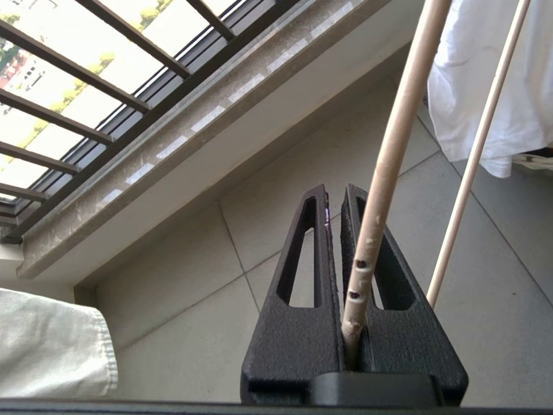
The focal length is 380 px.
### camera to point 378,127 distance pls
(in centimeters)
Somewhere near 96.6 cm.

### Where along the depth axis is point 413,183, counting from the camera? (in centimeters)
Approximately 89.5 cm.

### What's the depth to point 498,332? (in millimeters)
Around 742 mm.

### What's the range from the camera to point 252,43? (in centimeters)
I'd estimate 84.5 cm.

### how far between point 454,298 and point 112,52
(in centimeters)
They're about 88.4 cm apart.

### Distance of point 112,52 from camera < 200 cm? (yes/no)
yes

